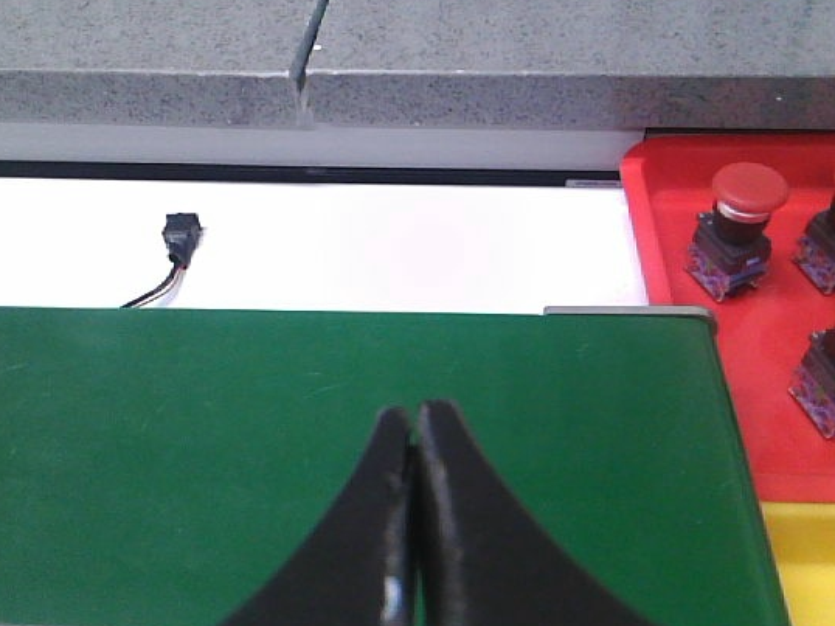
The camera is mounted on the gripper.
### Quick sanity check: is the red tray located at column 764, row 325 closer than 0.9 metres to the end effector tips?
Yes

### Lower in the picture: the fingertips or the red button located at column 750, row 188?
The fingertips

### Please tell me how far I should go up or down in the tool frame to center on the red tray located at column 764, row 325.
0.12 metres down

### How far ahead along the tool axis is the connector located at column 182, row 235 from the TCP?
0.36 metres

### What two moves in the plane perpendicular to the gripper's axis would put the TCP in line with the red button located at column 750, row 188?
0.17 metres to the right, 0.04 metres down

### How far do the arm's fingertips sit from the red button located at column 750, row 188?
0.34 metres

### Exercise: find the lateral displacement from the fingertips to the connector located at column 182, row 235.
0.15 metres to the left

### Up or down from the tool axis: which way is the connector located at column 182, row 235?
Down

